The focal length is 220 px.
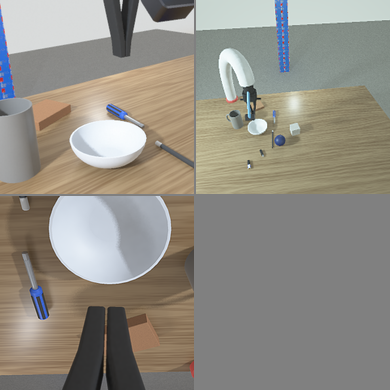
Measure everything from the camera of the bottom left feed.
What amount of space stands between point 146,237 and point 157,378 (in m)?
2.233

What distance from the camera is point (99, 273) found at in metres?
0.280

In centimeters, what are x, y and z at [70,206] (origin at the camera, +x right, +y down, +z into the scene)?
(-2.8, -9.3, 23.6)

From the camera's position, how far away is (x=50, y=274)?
32.1cm

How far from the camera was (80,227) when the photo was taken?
10.36 inches

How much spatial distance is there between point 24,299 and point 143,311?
196mm

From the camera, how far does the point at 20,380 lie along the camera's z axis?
2.308m

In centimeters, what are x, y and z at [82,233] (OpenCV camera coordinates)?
(-1.7, -7.2, 26.8)

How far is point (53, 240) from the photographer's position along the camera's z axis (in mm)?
237

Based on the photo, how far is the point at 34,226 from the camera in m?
0.270

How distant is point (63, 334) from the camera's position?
1.376ft

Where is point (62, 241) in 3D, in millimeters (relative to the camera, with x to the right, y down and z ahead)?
(-39, -60, 255)

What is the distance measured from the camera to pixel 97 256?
0.282 m

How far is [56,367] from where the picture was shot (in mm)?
505
